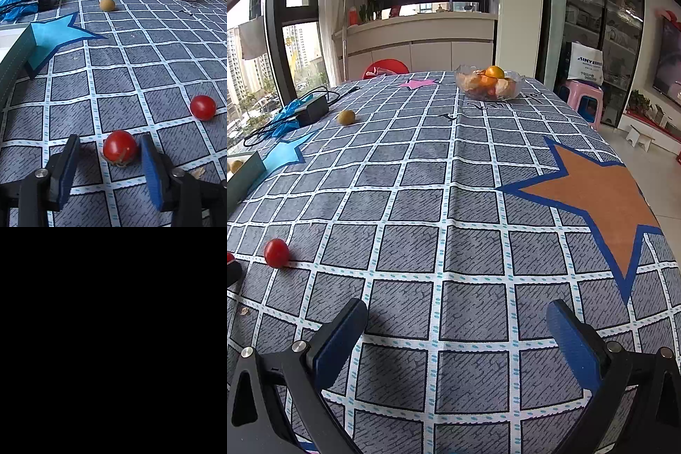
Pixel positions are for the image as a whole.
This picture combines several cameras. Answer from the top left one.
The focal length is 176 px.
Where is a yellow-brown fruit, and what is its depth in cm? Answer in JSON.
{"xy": [107, 4], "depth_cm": 27.3}
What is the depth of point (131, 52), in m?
0.202
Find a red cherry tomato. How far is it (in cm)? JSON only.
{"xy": [120, 148], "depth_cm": 10.3}
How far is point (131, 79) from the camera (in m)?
0.171
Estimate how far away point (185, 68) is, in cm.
18.2
